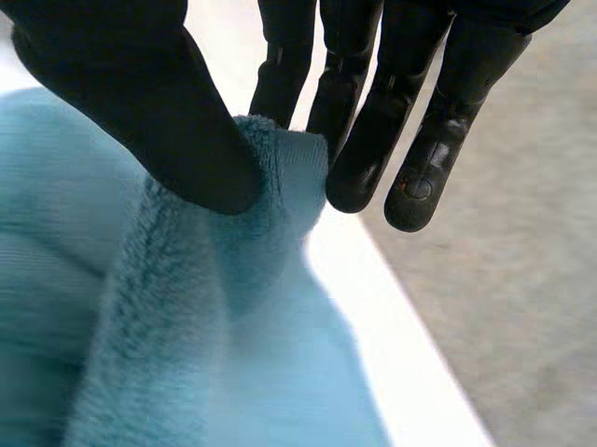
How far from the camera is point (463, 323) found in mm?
561

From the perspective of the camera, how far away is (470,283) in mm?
572

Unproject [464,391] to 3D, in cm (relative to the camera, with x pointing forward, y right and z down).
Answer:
(53.0, 24.6, 24.9)

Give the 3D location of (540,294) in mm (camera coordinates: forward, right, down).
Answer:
(515, 347, 105)

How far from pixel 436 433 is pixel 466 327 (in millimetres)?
191

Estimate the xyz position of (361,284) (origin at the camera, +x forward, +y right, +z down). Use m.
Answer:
(0.535, 0.096, 0.093)

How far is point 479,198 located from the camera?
606mm

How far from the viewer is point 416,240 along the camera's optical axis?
25.48 inches

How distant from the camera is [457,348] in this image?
0.55 metres

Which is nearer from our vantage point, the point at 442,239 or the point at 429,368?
the point at 429,368

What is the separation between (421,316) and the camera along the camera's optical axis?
0.60 m

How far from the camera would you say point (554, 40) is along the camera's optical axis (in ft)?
2.03

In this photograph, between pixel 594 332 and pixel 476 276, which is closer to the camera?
pixel 594 332

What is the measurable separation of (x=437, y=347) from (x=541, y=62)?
50.9 centimetres

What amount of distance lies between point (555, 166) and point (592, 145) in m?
0.05

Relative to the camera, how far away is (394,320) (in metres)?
0.53

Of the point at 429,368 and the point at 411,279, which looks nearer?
the point at 429,368

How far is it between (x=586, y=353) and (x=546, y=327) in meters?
0.05

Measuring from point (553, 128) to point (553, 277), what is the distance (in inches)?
9.37

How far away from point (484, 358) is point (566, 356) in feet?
0.33

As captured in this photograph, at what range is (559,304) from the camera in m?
0.50
